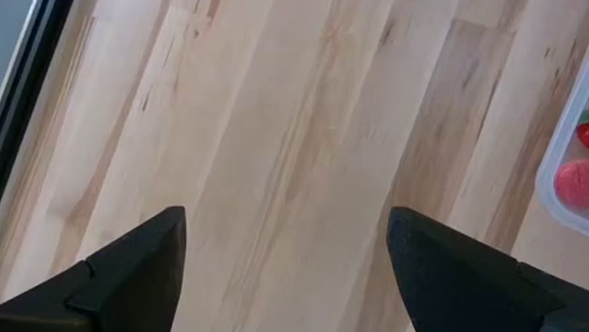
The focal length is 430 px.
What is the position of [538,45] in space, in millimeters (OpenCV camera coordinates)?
(169, -84, 310)

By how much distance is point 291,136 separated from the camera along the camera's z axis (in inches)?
13.18

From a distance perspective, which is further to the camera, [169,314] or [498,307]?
[169,314]

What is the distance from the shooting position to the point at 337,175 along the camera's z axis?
12.89 inches

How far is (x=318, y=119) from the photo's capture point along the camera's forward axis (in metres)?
0.332

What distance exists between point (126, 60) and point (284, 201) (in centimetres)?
18.6

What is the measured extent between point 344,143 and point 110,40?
225 millimetres

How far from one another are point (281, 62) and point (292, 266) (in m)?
0.159

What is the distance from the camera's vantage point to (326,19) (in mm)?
336

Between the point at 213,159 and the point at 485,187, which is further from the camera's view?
the point at 213,159

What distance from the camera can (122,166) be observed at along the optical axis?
0.356 m

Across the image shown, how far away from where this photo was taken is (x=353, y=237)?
1.060 ft

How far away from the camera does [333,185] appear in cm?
32.8

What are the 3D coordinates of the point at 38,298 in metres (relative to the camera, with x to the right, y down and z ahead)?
(-0.037, 0.019, 0.058)

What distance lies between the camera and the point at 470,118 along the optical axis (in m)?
0.315

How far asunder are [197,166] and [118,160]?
0.074m

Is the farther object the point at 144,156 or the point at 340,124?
the point at 144,156

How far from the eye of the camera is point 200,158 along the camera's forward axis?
0.346 meters

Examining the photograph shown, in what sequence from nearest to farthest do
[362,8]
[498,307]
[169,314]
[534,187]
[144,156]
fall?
[498,307] < [169,314] < [534,187] < [362,8] < [144,156]

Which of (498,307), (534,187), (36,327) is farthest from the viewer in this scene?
(534,187)

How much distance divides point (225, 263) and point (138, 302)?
0.898ft

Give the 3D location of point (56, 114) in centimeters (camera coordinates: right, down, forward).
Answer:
(-21.7, -4.7, 36.9)

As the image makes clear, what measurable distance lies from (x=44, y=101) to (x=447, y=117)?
0.345 m
